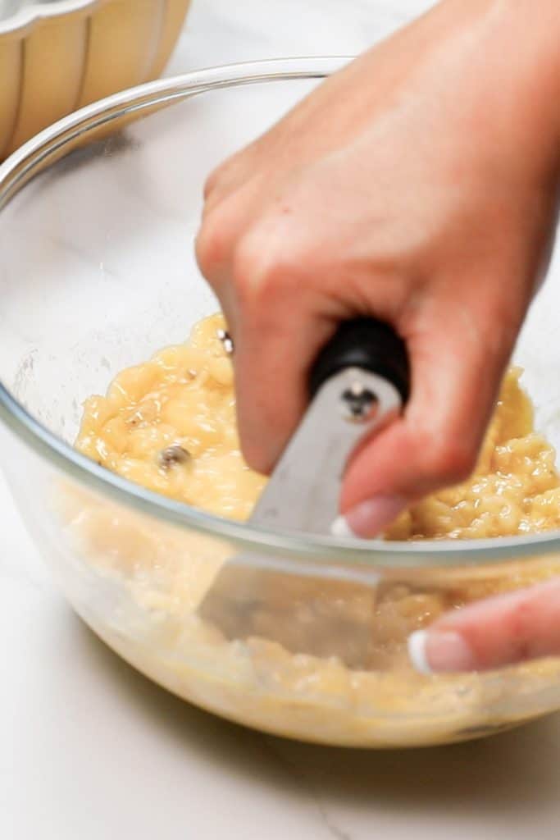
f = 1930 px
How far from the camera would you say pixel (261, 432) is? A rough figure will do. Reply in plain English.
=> The camera is separated from pixel (261, 432) by 51 cm.
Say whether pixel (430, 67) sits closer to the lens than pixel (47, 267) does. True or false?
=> true
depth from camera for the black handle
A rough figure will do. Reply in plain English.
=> From where the picture was taken, the black handle is about 48 cm away.
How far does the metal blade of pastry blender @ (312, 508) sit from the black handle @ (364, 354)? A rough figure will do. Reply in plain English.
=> The direct distance between the black handle @ (364, 354) and the metal blade of pastry blender @ (312, 508) works out to 5 cm.
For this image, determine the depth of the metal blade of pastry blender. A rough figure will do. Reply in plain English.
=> The metal blade of pastry blender sits 51 cm from the camera.
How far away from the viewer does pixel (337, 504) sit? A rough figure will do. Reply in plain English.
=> In this image, the depth of pixel (337, 504) is roughly 50 cm.
